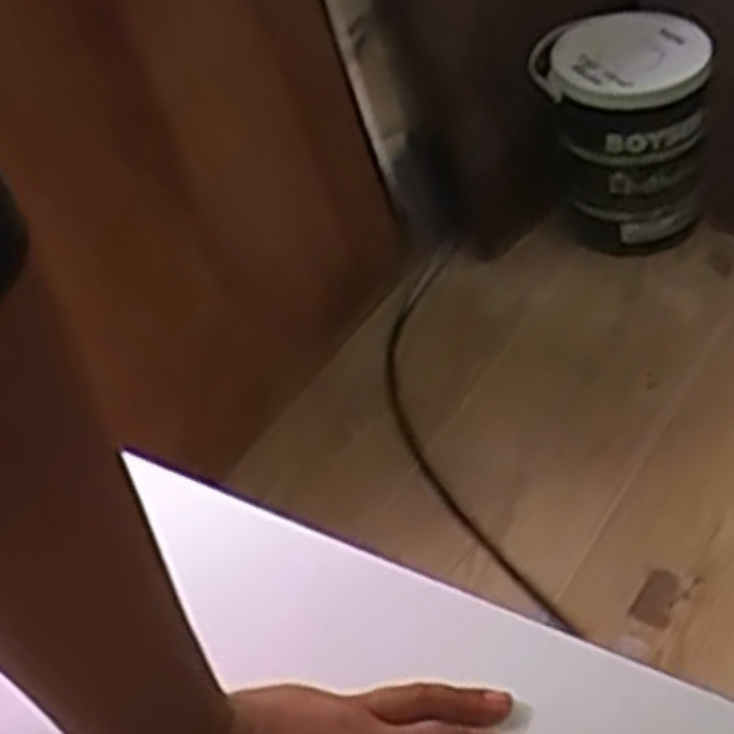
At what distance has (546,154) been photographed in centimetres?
141.1

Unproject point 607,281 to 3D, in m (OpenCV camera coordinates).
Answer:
(0.281, -0.100, 1.399)

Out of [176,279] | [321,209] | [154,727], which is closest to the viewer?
[154,727]

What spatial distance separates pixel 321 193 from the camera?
1.31 m

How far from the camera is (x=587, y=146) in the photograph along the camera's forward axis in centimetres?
137.2

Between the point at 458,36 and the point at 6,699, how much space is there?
1006 millimetres

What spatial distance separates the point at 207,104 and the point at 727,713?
82.4 centimetres

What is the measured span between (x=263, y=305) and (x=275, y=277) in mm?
44

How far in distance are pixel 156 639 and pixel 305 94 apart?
91.7 centimetres

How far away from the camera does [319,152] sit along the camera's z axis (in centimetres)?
131.5

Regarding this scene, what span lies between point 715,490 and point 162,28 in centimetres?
67.8

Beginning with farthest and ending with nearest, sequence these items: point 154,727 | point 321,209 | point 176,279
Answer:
point 321,209 → point 176,279 → point 154,727

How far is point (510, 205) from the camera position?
56.60 inches

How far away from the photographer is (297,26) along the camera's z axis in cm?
128.3

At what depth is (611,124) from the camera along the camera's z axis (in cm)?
133.4

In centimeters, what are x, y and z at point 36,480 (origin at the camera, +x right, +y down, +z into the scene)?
(-11.1, 3.9, 41.8)

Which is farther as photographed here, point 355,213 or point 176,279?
point 355,213

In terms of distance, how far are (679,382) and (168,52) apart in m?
0.59

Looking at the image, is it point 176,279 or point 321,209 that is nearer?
point 176,279

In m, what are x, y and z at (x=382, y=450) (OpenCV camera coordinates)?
(0.016, 0.084, 1.211)

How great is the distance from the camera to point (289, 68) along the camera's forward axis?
1.27 metres

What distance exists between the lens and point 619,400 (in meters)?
1.27
